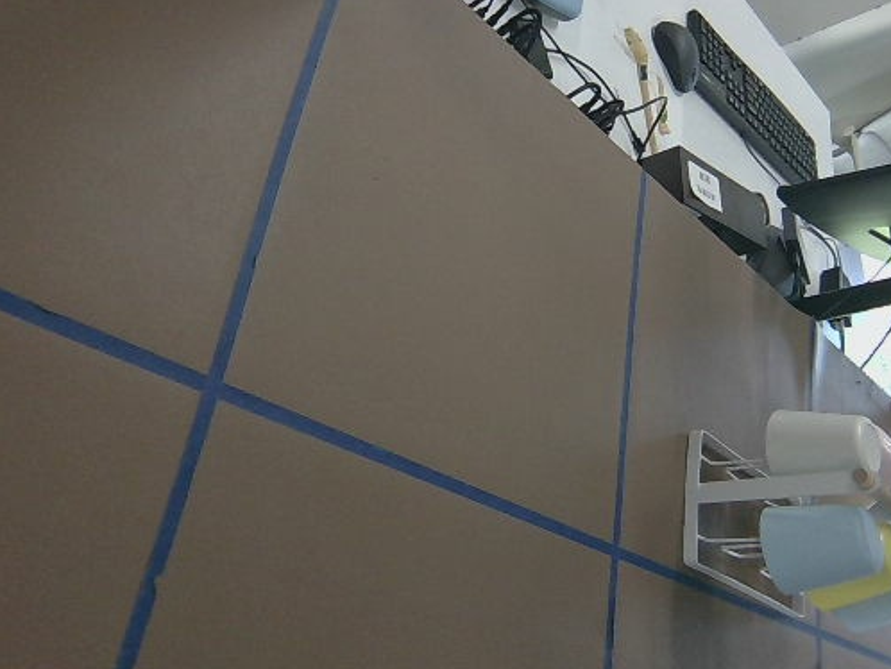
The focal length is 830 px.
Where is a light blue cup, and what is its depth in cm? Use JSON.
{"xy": [823, 544], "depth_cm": 70.9}
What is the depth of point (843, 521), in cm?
70.6
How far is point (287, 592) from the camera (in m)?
0.47
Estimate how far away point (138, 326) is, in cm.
44.4
